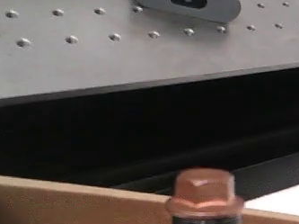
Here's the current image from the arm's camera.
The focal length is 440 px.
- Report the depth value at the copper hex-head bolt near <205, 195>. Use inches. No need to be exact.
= 4
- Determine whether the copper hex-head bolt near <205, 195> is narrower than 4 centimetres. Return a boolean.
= true
